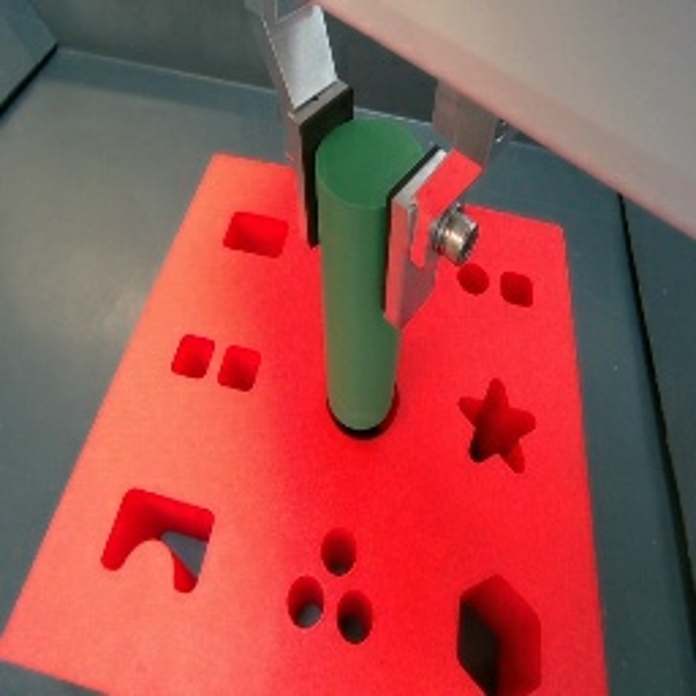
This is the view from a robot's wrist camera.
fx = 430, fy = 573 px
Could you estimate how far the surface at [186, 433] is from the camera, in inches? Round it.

8

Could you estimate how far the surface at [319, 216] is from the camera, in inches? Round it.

5

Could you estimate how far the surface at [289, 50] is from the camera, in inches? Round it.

5

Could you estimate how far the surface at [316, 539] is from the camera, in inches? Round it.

7

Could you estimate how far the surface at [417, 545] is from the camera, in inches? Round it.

7

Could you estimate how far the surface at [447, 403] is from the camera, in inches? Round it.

8

